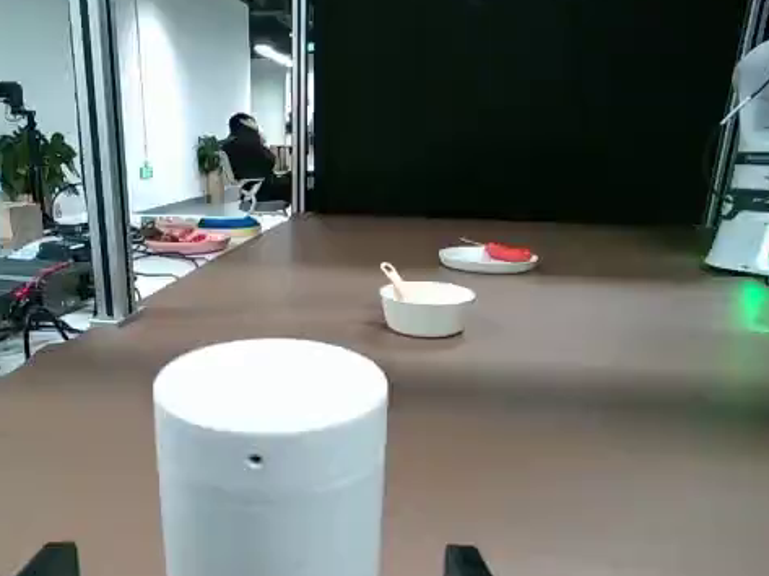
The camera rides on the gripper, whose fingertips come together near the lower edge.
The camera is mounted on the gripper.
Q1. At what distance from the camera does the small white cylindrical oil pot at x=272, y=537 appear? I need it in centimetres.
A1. 14.1 cm

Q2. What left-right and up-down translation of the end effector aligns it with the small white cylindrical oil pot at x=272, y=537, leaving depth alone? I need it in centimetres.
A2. right: 0.3 cm / up: 1.0 cm

